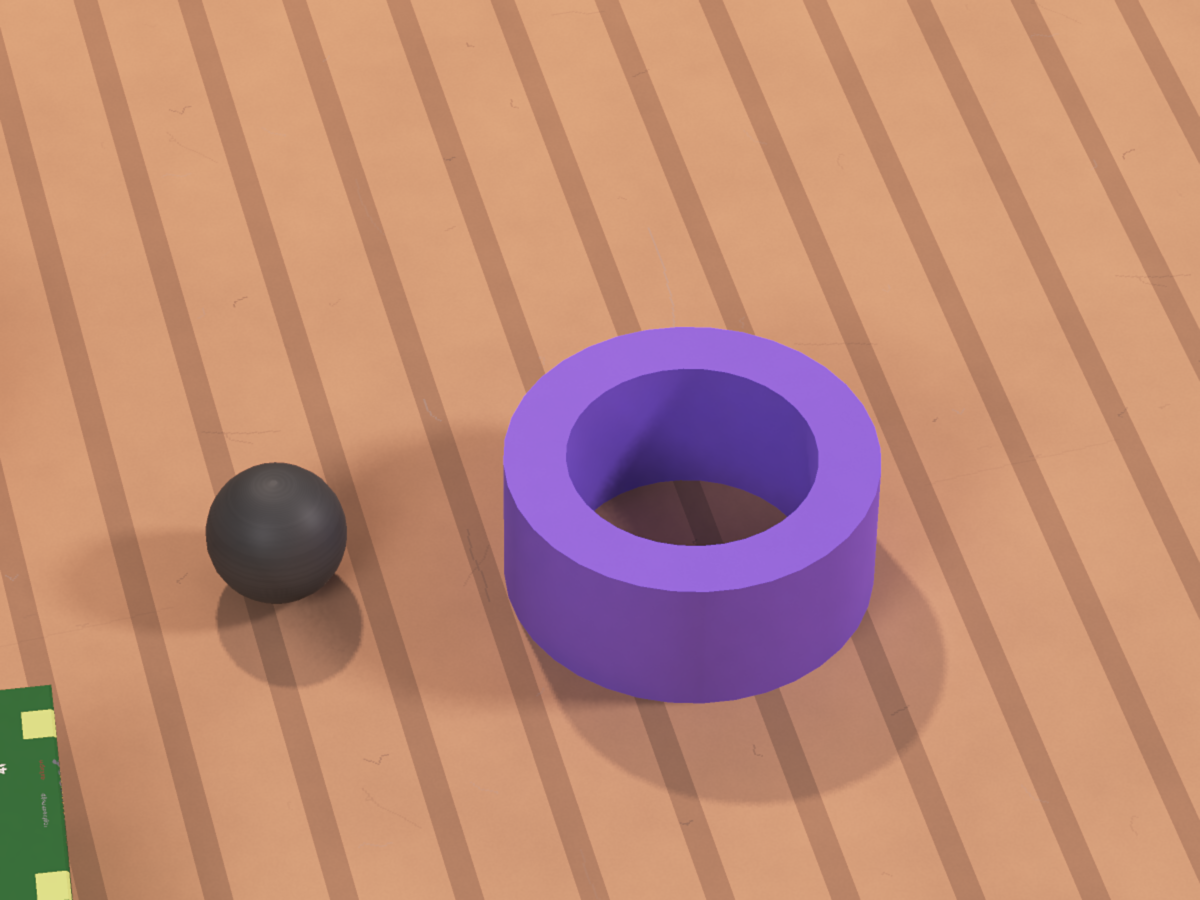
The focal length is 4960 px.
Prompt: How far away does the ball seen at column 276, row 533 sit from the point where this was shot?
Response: 1.48 metres.

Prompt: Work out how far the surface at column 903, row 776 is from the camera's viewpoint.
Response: 1.46 metres.

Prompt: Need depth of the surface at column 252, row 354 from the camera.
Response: 1.59 metres.

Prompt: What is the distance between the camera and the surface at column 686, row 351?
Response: 1.52 metres.

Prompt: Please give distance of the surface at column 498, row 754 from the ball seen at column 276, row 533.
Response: 0.09 metres.

